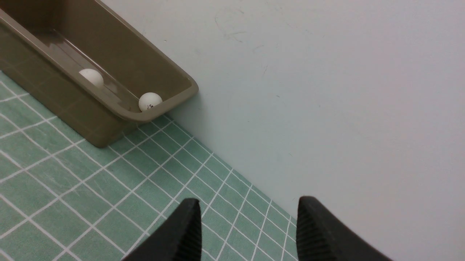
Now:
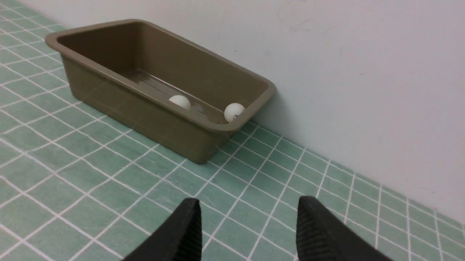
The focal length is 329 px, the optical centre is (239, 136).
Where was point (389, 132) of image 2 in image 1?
[289, 154]
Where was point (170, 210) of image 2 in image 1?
[52, 191]
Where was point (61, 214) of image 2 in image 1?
out of view
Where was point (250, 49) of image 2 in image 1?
[181, 44]
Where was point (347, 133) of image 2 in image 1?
[254, 147]
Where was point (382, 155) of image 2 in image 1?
[279, 174]
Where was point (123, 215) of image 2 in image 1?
out of view
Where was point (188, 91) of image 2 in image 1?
[105, 68]
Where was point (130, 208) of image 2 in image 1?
[4, 181]
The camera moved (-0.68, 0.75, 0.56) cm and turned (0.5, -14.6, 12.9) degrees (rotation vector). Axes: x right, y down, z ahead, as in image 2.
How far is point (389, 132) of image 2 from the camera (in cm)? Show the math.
Same point in image 1: (289, 154)
Lens distortion: small
With the camera's turn undone = (289, 154) rotated by (-0.5, 14.6, -12.9) degrees = (383, 136)
Disparity in x = 383 - 389 = -6 px, too small to triangulate
Depth by eye ~ 54.3 cm
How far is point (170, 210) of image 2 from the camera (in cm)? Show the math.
Same point in image 1: (52, 191)
Lens distortion: small
With the camera's turn undone = (52, 191) rotated by (-0.5, 14.6, -12.9) degrees = (165, 216)
Disparity in y = 216 - 210 = 6 px, too small to triangulate
Depth by eye ~ 38.2 cm
